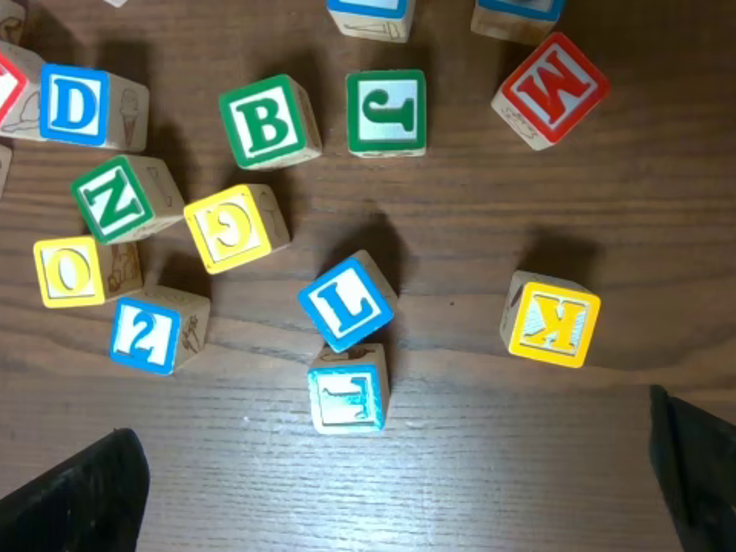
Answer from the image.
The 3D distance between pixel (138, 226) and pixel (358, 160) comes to 3.8 in.
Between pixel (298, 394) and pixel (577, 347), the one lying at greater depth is pixel (298, 394).
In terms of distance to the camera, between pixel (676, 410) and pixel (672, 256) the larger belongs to pixel (672, 256).
